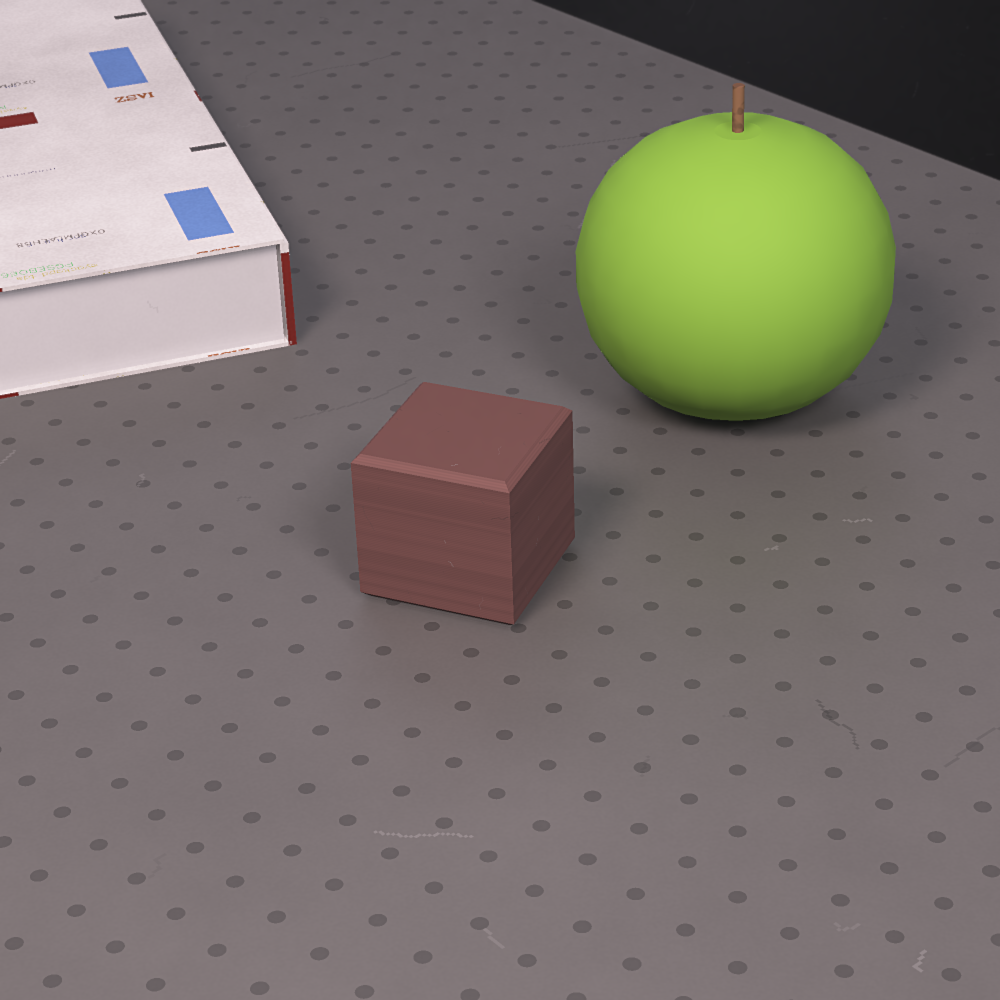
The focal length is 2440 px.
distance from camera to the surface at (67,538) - 505 mm.
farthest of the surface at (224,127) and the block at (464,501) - The surface at (224,127).
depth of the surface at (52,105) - 630 mm.
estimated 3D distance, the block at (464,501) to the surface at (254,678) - 52 mm.
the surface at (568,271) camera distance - 601 mm.
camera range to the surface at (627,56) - 719 mm.
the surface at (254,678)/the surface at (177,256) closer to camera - The surface at (254,678).
